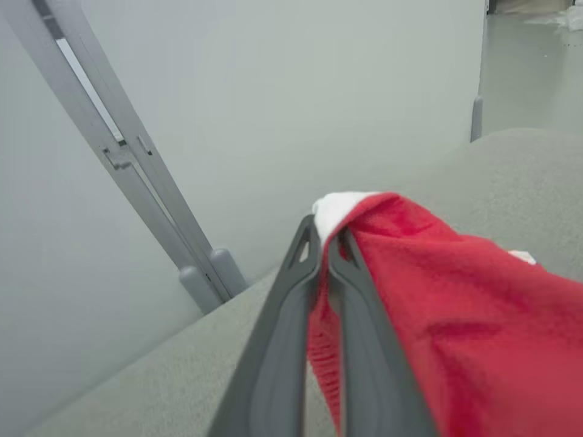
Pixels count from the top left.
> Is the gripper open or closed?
Closed on the fabric
> is the point at x=286, y=82 further away than 900 millimeters from cam
Write 1 for yes and 0 for no.
0
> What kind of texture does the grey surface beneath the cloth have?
Fine speckles
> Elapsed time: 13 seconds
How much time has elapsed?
13 seconds
> What's the depth of the grey metal post at pixel x=126, y=158 in this frame? Give it in millimeters.
Maybe 473 millimeters.
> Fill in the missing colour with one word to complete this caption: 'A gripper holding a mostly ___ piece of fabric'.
Red
